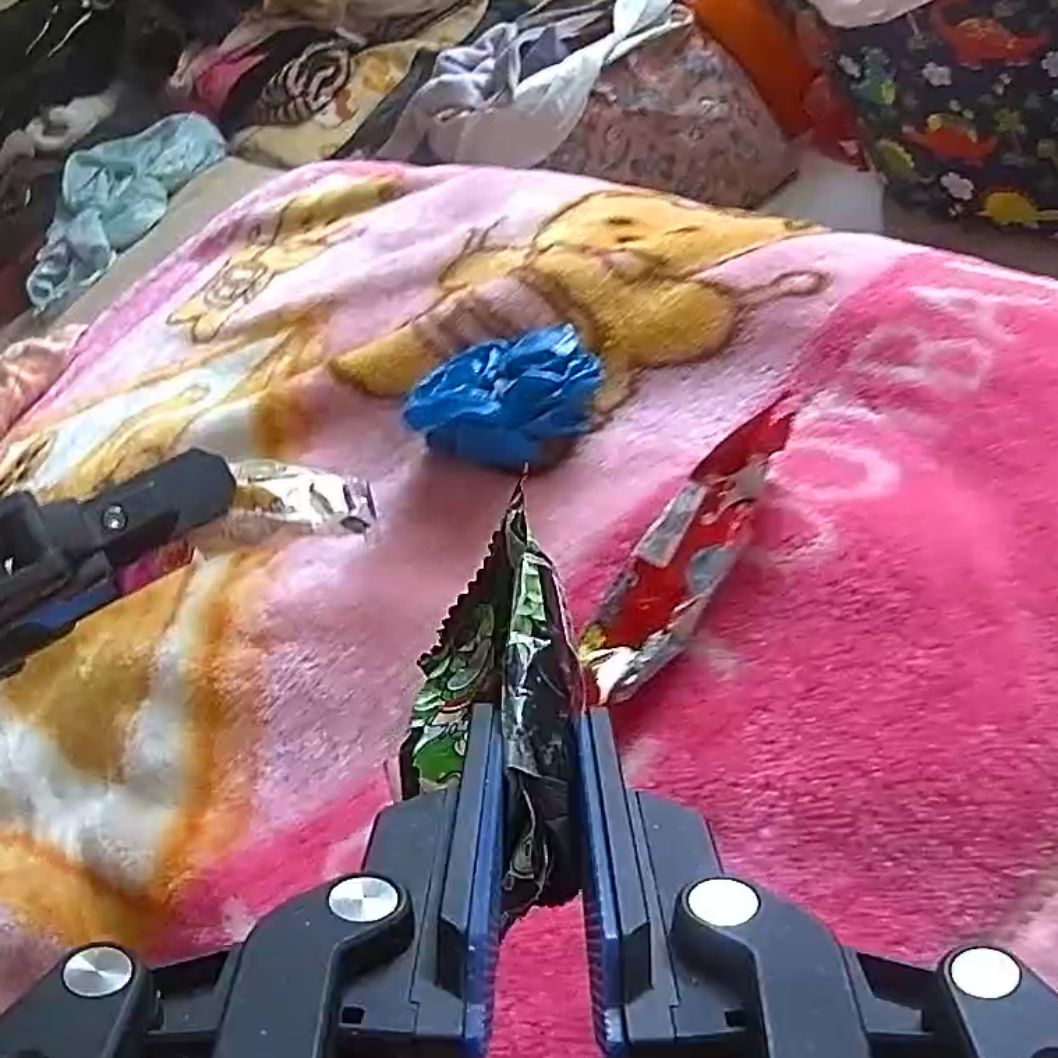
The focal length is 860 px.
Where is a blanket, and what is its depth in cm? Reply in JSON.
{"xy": [1029, 503], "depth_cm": 21.0}
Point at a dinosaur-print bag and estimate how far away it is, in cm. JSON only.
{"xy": [1029, 101], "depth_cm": 82.8}
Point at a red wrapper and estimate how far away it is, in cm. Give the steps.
Position in the image: (650, 609)
Opposite edges: (652, 522), (728, 569)
Size in pixels = √((728 - 652)² + (569 - 522)²) = 89 px
True size ≈ 2.5 cm
Depth = focal length × true size / size in pixels = 860 × 2.5 / 89 = 24.2 cm
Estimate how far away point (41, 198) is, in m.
1.28
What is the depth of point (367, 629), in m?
0.29
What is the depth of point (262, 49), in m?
1.45
